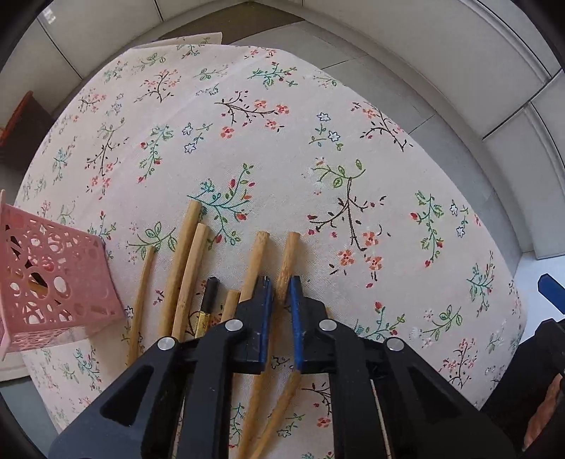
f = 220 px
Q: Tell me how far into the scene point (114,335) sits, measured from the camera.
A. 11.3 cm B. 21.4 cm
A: A
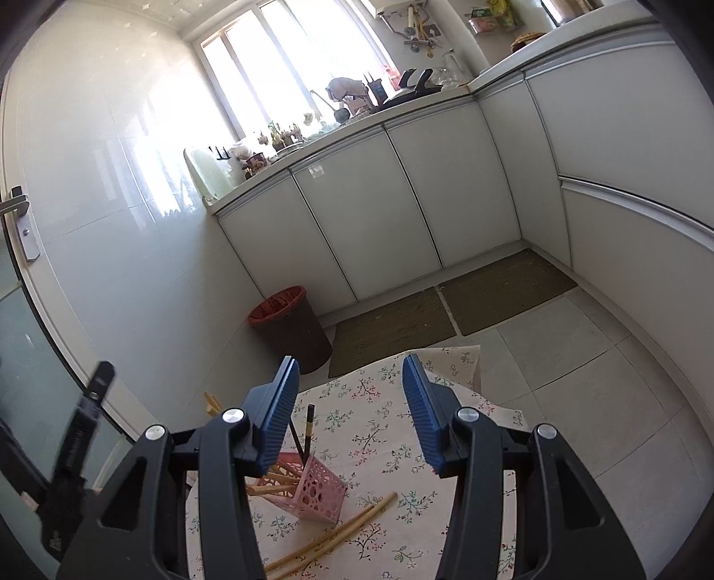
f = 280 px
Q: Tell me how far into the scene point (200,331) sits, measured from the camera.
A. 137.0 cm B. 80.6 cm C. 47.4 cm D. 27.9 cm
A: B
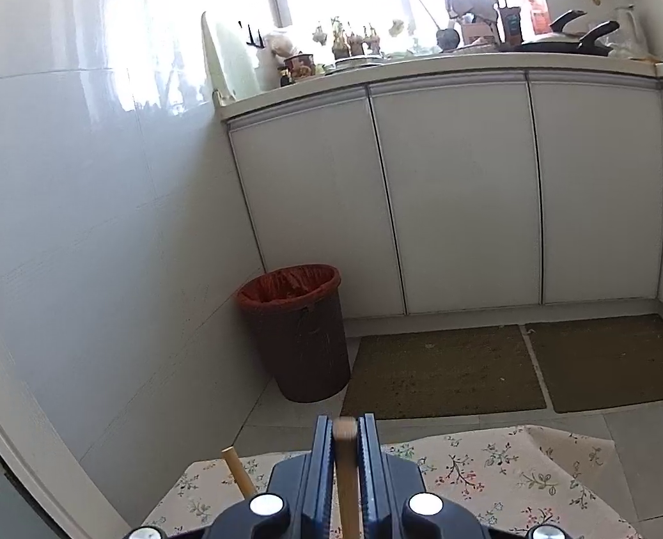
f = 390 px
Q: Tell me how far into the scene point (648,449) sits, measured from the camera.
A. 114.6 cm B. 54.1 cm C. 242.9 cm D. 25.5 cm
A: B
